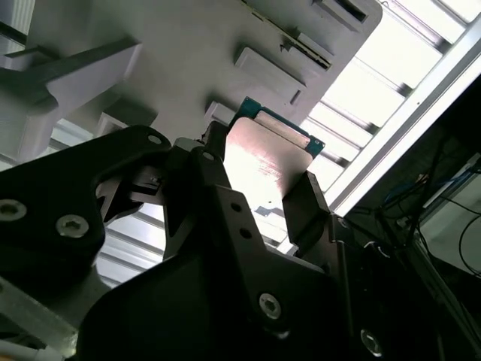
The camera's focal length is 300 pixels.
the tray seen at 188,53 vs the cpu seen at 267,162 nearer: cpu
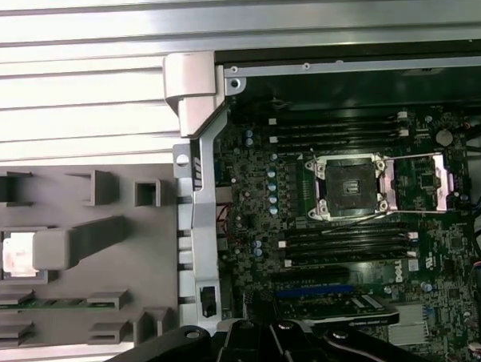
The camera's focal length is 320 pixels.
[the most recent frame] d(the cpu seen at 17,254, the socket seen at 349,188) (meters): 0.384
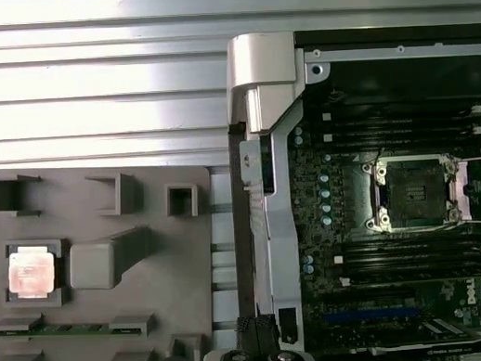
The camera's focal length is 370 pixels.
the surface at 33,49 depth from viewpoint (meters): 0.376
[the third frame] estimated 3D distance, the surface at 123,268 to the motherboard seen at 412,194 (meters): 0.278
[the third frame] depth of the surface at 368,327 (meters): 0.325
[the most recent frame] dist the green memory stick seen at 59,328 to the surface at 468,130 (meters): 0.444
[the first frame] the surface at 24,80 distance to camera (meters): 0.117
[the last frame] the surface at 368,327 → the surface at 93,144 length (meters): 0.315
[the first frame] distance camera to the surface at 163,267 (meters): 0.069
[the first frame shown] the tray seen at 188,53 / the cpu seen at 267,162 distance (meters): 0.135
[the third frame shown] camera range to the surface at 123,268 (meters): 0.260
